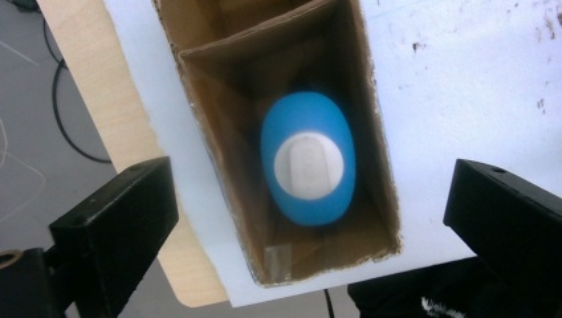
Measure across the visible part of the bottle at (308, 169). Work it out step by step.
Real size: about 7.7 cm
Opposite edges: (308, 92), (308, 225)
Size in the image = 225 - 92 = 133 px
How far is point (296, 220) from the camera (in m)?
0.17
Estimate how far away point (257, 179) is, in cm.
23.7
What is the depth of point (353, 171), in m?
0.16
